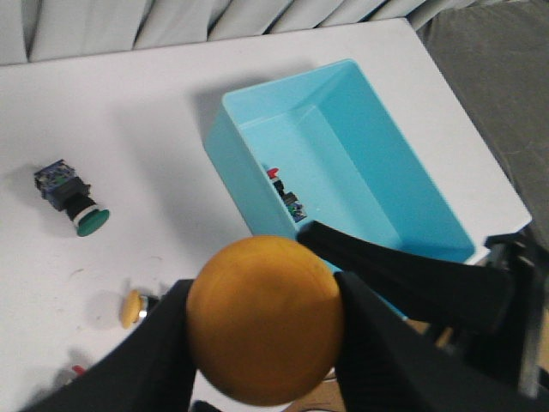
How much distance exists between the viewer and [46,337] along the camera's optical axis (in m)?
0.397

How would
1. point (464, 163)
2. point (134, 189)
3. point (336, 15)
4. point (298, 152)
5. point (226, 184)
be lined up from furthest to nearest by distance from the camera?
point (464, 163) → point (336, 15) → point (298, 152) → point (226, 184) → point (134, 189)

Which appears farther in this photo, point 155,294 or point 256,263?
point 155,294

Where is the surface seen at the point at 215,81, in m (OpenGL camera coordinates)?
(-0.084, 0.149, -0.598)

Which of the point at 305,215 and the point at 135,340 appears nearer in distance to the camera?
the point at 135,340

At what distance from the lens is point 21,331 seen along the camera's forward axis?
0.387 metres

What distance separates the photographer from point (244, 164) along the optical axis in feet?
1.615

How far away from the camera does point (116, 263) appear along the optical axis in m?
0.455

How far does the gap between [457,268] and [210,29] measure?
52.8 cm

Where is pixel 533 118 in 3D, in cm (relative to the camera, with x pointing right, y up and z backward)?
(61.2, 16.2, -100.5)

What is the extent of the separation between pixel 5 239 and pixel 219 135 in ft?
0.813

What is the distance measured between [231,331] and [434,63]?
901mm

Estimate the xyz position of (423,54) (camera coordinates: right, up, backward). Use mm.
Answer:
(302, 269, -859)

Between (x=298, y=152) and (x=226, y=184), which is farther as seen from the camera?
(x=298, y=152)

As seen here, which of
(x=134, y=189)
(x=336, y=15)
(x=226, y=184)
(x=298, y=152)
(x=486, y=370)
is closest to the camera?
(x=486, y=370)

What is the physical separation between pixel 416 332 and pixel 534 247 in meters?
0.140

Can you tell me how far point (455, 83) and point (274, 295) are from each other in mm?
958

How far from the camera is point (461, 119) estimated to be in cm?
84.0

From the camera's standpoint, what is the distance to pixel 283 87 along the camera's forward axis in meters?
0.547

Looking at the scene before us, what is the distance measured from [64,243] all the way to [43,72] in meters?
0.206

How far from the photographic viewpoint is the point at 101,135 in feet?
1.642

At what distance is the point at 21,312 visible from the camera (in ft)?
1.295

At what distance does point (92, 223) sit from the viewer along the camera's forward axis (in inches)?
17.03
